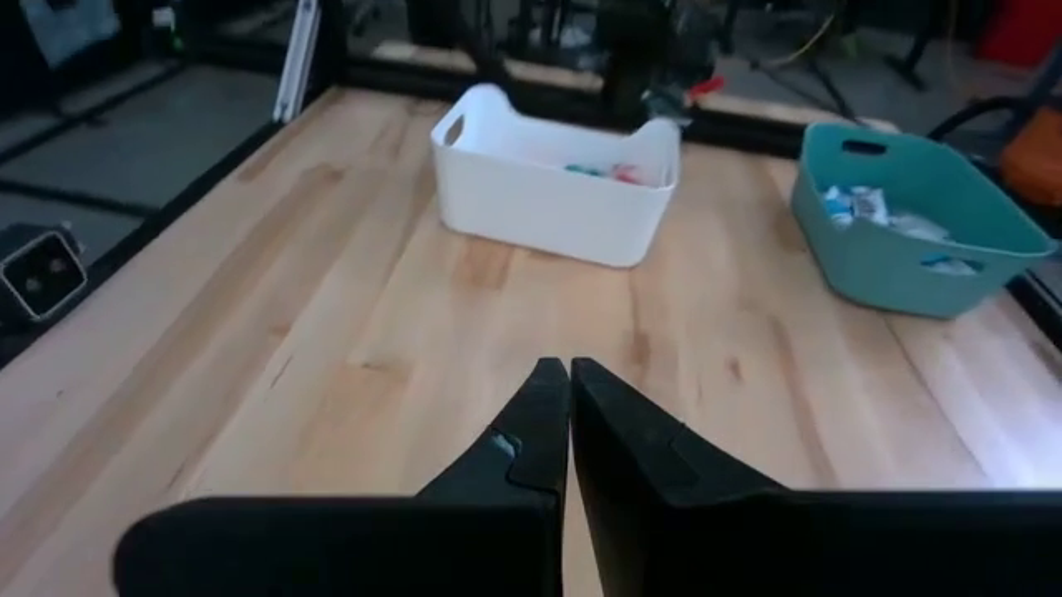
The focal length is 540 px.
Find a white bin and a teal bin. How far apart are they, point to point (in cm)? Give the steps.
White bin: pixel (515, 199), depth: about 42.4 cm
Teal bin: pixel (875, 262), depth: about 41.5 cm
Offset in the image plane: about 28.3 cm
Depth offset = 42.4 - 41.5 = 0.9 cm
Total distance = sqrt(offset in the image plane^2 + depth offset^2) = sqrt(28.3^2 + 0.9^2) = 28.3 cm
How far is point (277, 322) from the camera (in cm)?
36.6
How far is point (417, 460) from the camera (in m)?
0.300
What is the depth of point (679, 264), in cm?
46.5
